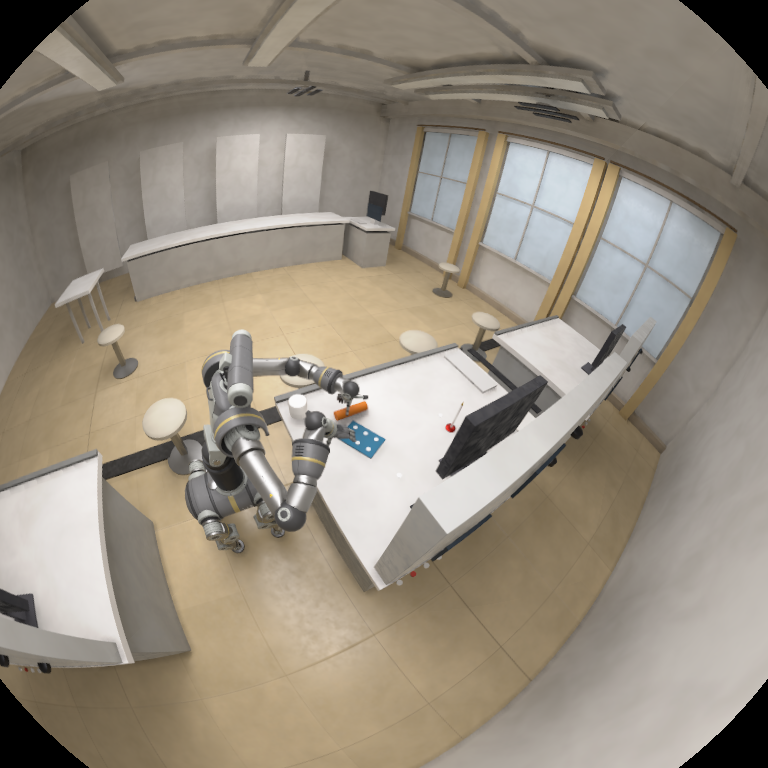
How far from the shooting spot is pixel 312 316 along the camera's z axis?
3.609 meters

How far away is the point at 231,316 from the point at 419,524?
3.708 m

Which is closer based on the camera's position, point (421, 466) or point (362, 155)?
point (421, 466)

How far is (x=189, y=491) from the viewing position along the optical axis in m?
1.220

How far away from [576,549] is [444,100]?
22.347ft

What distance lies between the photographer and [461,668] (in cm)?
113.3

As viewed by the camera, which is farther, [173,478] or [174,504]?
[173,478]

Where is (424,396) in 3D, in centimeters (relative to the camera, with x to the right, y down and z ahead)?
(24.1, 7.4, 172.2)

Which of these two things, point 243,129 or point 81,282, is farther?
point 243,129

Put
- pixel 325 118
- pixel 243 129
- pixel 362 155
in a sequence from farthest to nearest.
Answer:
pixel 362 155, pixel 325 118, pixel 243 129

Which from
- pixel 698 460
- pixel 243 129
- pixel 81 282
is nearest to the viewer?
pixel 698 460

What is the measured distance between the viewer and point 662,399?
266.2cm

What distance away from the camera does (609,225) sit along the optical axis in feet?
8.504

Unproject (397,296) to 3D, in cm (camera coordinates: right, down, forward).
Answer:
(20.9, -135.3, 437.4)

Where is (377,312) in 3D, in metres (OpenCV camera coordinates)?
(-0.089, -0.977, 3.908)

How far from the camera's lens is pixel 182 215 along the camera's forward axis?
13.184 feet

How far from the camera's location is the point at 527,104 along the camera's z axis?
73.02 inches

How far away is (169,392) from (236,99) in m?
5.714

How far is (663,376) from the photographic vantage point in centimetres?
259.9

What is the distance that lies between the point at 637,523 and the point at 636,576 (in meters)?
1.002

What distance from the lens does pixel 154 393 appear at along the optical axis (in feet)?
7.491

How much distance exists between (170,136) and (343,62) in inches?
139.78

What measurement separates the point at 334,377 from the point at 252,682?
6.061 feet
